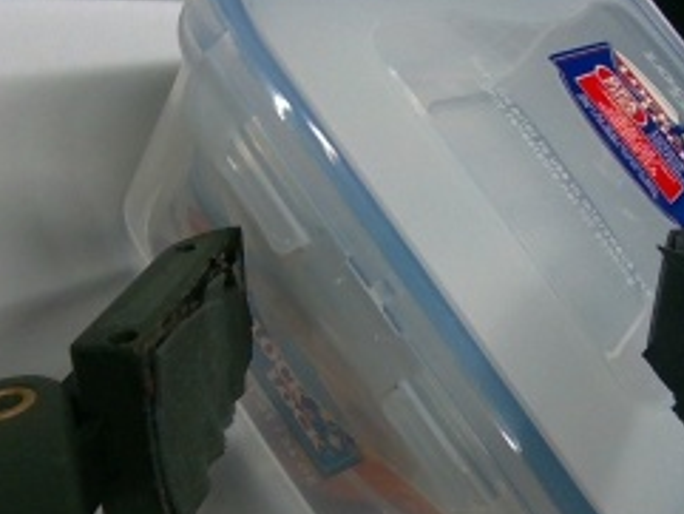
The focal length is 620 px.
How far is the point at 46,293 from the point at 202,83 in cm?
5.7

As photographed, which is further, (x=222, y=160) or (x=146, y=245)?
(x=146, y=245)

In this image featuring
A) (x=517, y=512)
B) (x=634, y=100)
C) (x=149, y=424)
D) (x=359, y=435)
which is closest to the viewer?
(x=149, y=424)

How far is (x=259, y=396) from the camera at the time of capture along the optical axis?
10.9 cm

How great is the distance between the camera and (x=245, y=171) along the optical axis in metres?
0.099

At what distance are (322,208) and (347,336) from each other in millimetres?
21

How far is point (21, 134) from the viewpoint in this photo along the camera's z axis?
0.142 metres

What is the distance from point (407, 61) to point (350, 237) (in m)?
0.049

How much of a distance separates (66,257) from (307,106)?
70mm

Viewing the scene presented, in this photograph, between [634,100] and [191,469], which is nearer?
[191,469]

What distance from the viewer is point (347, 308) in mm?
95

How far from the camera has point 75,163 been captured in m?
0.145

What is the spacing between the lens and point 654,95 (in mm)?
170

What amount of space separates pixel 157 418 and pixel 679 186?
14.3 centimetres

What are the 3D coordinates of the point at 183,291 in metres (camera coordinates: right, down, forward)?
(-0.019, 0.004, 0.077)

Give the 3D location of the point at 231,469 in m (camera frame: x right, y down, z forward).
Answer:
(-0.022, 0.044, 0.129)

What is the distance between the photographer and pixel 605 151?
0.474 feet

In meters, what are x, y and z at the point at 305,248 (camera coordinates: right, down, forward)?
(-0.006, -0.001, 0.097)

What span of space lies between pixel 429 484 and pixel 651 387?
0.133ft

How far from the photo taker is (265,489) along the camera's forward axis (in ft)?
0.428

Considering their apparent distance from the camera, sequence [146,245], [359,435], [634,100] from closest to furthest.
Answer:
[359,435], [146,245], [634,100]

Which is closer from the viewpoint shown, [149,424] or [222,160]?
[149,424]

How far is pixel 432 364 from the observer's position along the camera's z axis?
0.089 m
